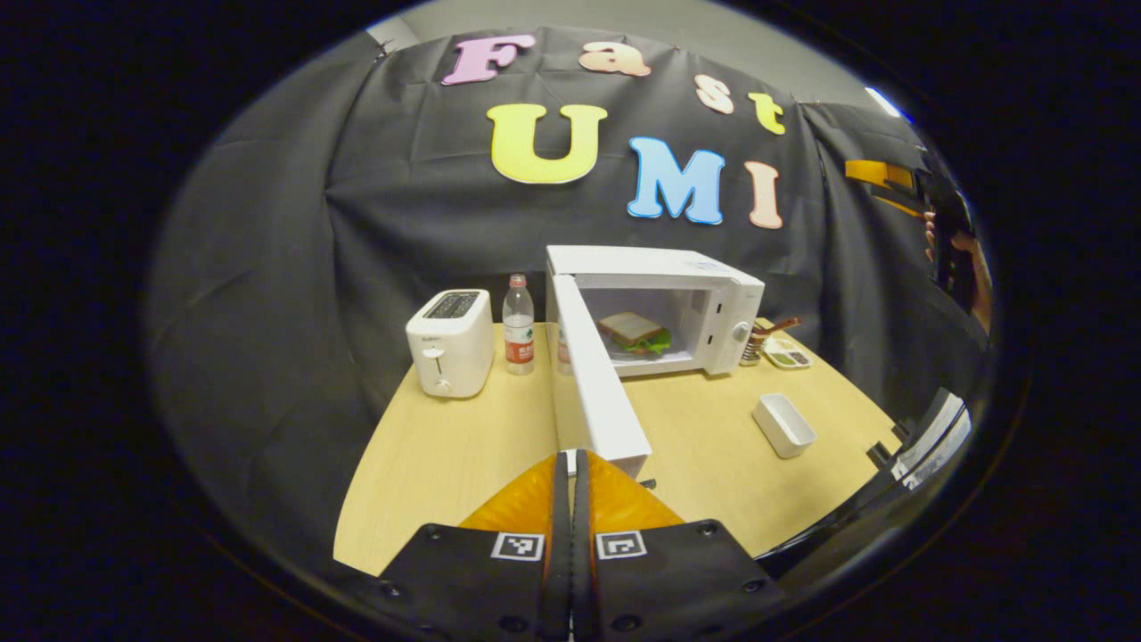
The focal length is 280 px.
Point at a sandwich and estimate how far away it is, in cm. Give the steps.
Position in the image: (631, 331)
Endpoints: (601, 319), (667, 348)
Size in the image = √((667 - 601)² + (348 - 319)²) = 72 px
True size ≈ 17.7 cm
Distance = focal length × true size / size in the image = 280 × 17.7 / 72 = 68.8 cm
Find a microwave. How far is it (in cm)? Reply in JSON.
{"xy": [718, 301], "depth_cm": 55.8}
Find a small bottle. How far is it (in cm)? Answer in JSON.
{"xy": [517, 304], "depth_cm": 56.5}
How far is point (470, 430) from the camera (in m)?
0.445
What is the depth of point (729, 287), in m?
0.532
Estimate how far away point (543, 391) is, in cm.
57.0
